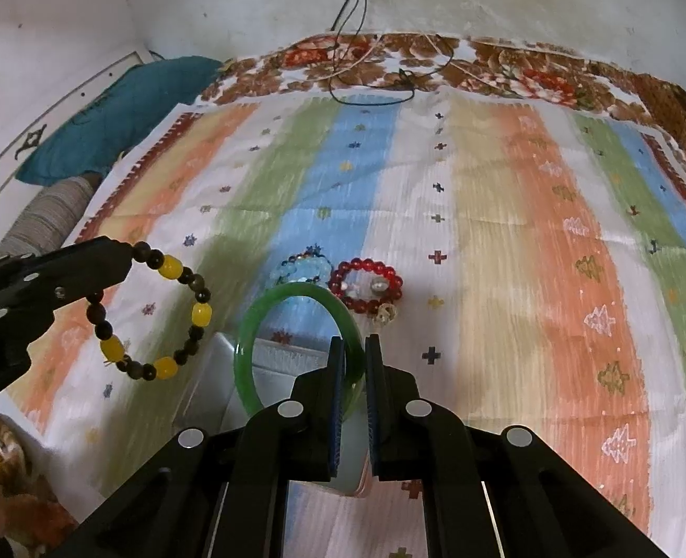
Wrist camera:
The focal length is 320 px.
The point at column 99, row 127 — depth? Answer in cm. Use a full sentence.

The point at column 99, row 127 appears at a camera distance of 58.9cm.

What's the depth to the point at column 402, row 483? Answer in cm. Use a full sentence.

The point at column 402, row 483 lies at roughly 20.4cm from the camera.

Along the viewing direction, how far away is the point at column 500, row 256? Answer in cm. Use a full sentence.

The point at column 500, row 256 appears at a camera distance of 31.9cm.

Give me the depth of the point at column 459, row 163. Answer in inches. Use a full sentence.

Along the camera's viewing axis, the point at column 459, row 163 is 16.7in out.

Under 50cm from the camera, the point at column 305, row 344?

Yes.

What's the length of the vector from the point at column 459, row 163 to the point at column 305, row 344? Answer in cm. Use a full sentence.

Measured point to point, the point at column 459, row 163 and the point at column 305, row 344 are 33.2cm apart.

